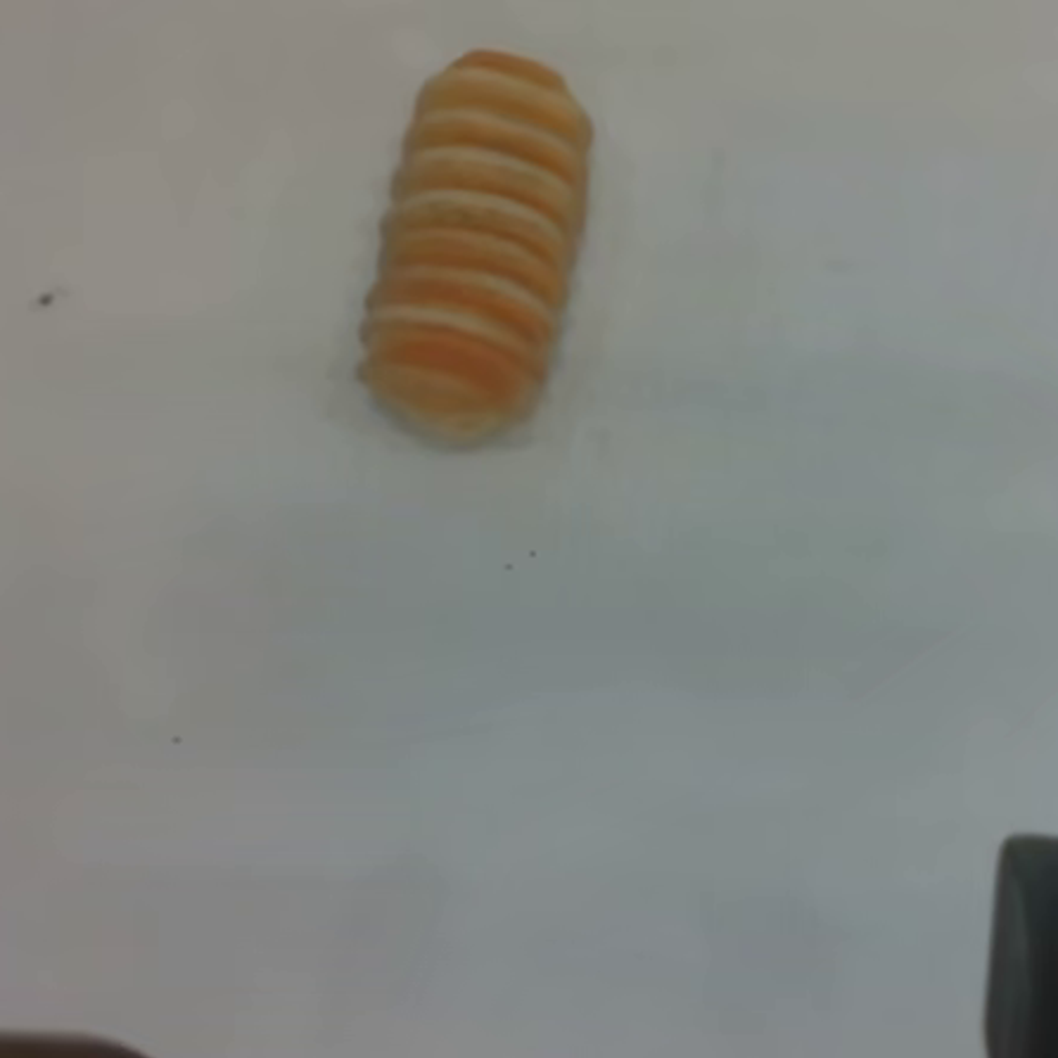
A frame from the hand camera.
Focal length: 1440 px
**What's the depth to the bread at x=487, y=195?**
47.2 cm

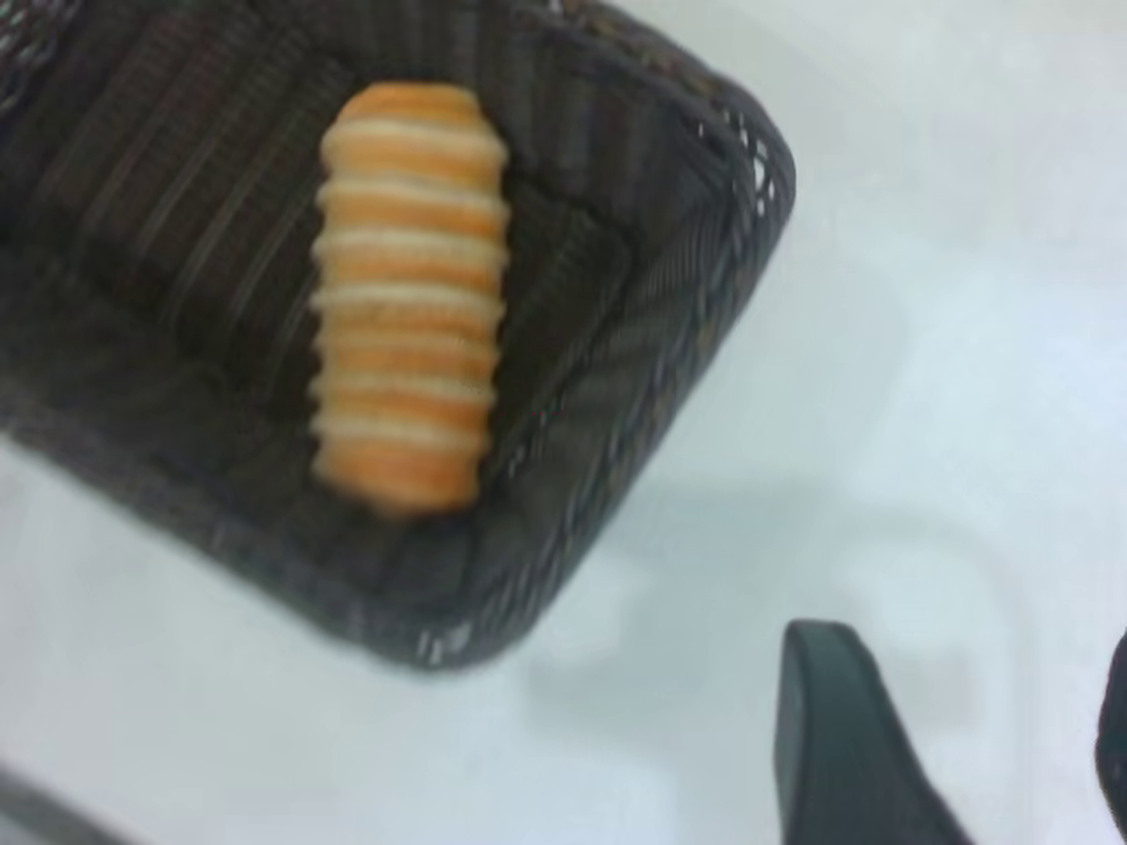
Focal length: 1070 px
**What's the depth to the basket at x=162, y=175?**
40.4 cm

